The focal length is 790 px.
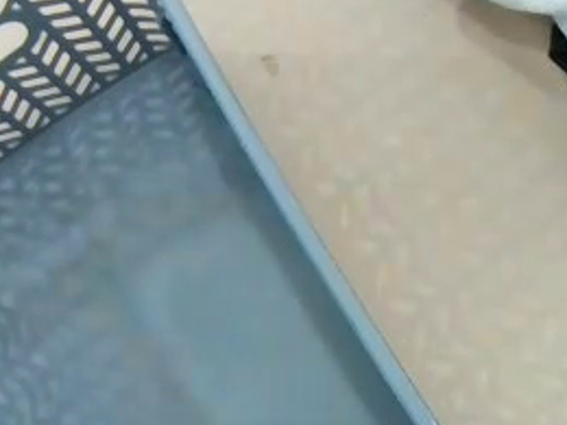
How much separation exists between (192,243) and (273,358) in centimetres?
7.0

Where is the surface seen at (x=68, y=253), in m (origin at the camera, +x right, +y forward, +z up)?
(-0.114, 0.407, -0.021)

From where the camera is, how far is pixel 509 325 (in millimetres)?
357

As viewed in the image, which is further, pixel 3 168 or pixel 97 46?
pixel 3 168

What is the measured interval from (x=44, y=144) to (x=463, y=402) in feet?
0.847

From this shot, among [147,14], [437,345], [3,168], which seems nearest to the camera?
[437,345]

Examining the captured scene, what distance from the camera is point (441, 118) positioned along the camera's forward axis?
15.22 inches

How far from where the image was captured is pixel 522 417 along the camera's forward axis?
0.347 metres

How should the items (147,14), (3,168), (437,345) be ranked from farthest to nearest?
(3,168), (147,14), (437,345)

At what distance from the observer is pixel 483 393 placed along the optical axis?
13.91 inches

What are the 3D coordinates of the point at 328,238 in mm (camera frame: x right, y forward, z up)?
(22, 386, -13)

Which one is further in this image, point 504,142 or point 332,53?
point 332,53

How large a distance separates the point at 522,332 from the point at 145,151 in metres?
0.211

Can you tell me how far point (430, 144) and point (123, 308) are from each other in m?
0.174

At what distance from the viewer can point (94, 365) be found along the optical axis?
1.285 feet

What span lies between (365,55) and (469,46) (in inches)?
2.13

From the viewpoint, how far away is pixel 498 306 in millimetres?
361

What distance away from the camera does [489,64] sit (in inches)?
15.25

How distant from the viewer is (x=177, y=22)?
0.927ft

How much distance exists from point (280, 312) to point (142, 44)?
6.17 inches

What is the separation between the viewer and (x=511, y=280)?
362 mm

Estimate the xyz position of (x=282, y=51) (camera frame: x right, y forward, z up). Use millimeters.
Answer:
(-2, 413, 85)
